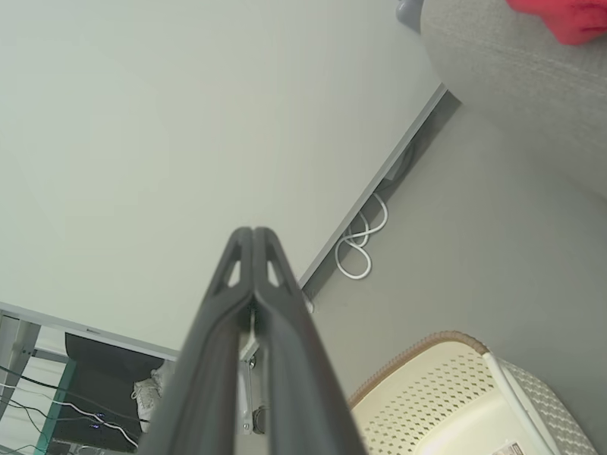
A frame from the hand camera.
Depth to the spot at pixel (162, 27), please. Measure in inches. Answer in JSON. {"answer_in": 23.0}
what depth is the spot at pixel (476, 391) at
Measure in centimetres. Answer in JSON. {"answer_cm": 52.8}
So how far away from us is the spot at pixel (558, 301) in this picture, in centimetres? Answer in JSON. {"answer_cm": 51.7}
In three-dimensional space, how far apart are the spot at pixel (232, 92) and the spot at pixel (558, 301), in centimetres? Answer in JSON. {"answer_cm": 59.4}
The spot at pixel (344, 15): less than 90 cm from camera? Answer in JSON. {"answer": true}
